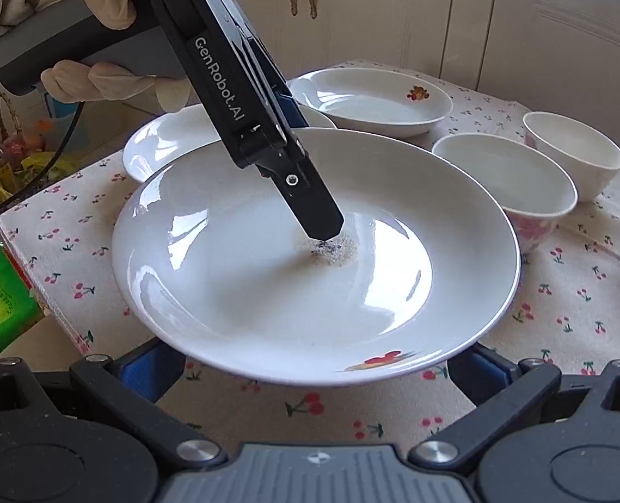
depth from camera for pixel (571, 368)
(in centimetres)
19.3 centimetres.
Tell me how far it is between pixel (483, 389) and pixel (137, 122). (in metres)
1.808 metres.
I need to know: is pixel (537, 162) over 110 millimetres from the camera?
Yes.
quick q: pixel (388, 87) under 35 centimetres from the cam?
No.
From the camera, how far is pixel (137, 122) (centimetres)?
160.5 centimetres.
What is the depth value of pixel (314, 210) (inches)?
6.5 inches.
